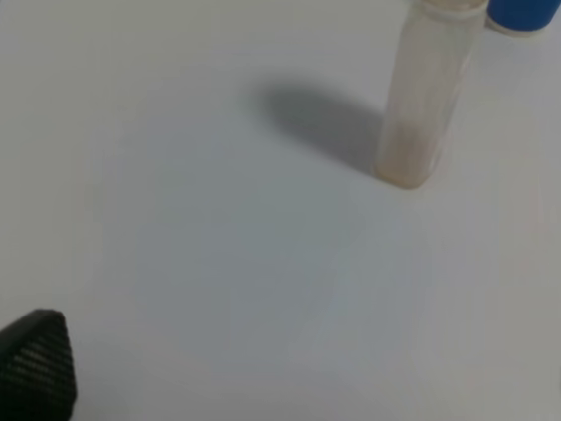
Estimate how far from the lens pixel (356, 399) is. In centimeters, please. 31.4
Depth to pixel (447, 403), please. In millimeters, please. 313
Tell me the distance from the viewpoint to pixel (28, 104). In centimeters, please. 45.2
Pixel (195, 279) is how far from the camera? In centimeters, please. 35.7
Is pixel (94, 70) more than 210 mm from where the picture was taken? Yes.
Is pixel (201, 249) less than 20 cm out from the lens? No.
